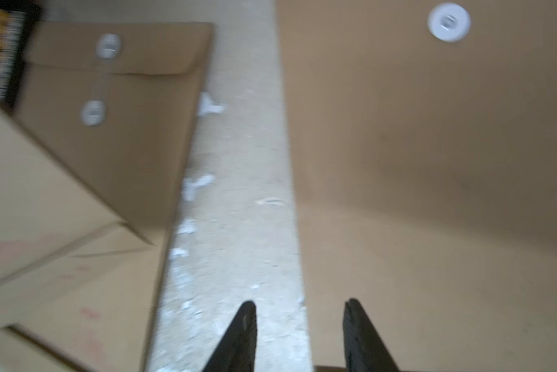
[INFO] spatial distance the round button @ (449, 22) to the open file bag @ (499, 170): 10 cm
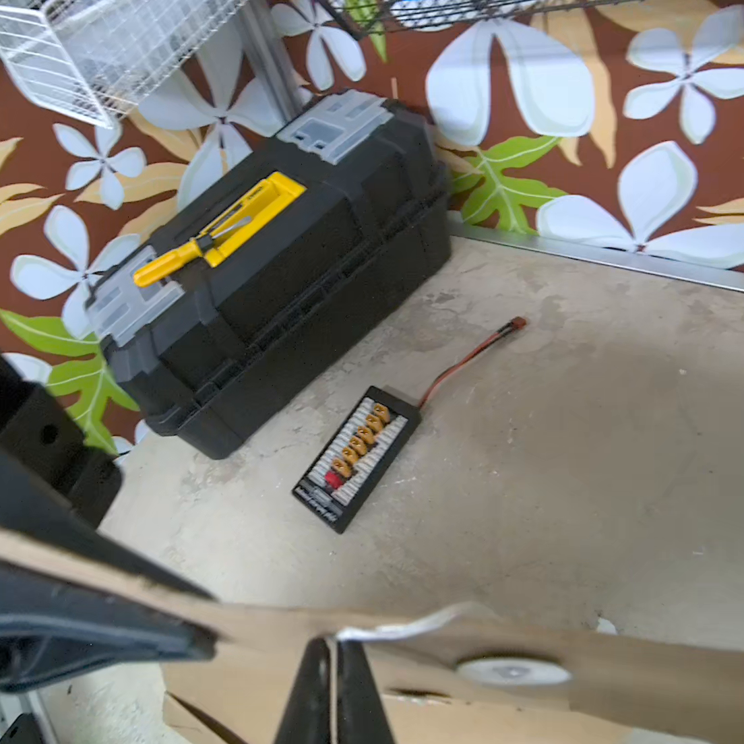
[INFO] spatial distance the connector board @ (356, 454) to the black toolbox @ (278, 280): 18 cm
